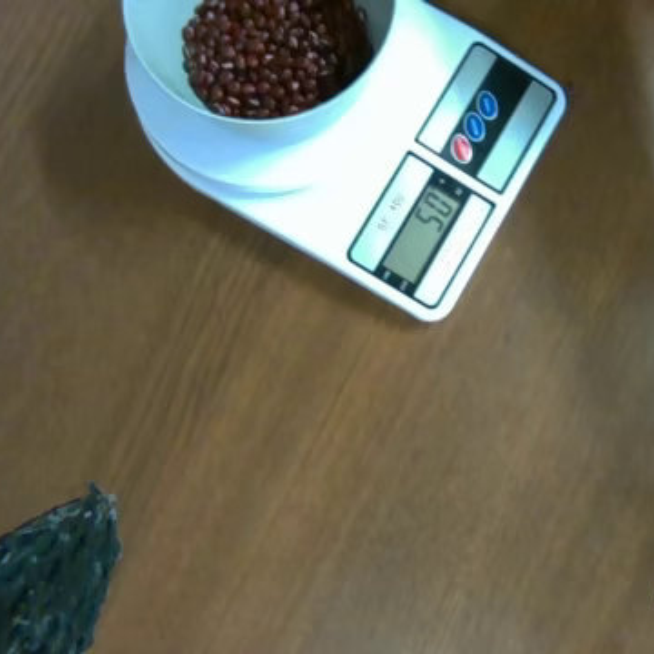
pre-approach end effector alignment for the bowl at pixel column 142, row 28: left by 4.5 in; up by 3.1 in
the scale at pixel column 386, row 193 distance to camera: 12.3 in
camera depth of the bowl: 10.3 in
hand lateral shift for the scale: left by 0.3 in
